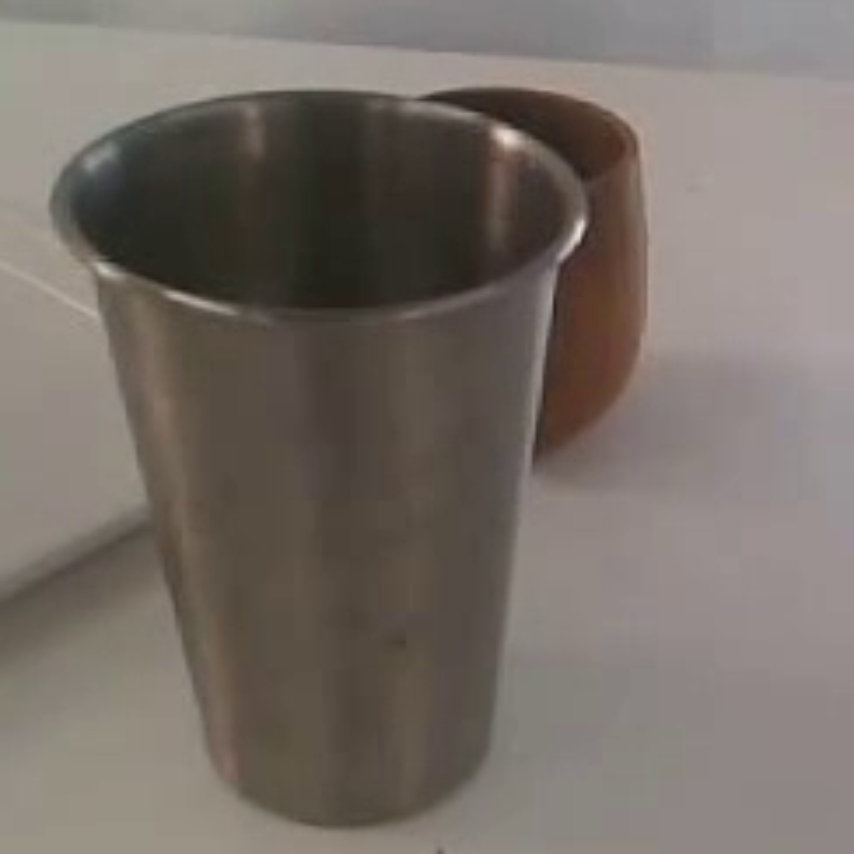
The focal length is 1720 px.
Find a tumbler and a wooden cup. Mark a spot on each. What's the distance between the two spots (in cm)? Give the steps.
Tumbler: at (327, 446), depth ~ 27.5 cm
Wooden cup: at (600, 278), depth ~ 43.5 cm
Offset in the image plane ~ 7.6 cm
Depth offset = 43.5 - 27.5 = 16.0 cm
Total distance = sqrt(offset in the image plane**2 + depth offset**2) = sqrt(7.6**2 + 16.0**2) = 17.7 cm
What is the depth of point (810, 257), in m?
0.577
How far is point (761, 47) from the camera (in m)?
0.727
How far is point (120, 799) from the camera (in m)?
0.352
